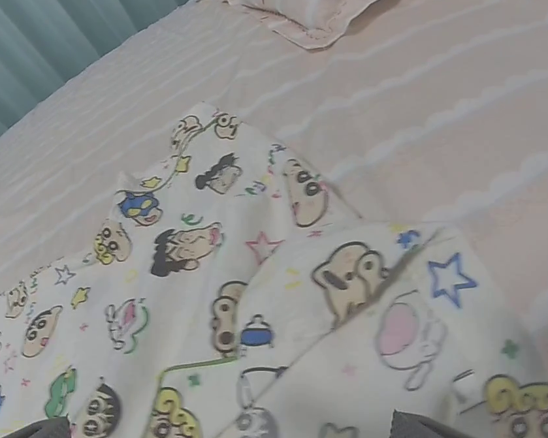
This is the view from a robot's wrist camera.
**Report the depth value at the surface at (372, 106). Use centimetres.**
29.2 centimeters.

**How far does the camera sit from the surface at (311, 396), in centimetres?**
15.6 centimeters.

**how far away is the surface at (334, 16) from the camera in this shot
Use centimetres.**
41.4 centimeters.

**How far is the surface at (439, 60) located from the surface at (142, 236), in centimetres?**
32.3 centimeters.

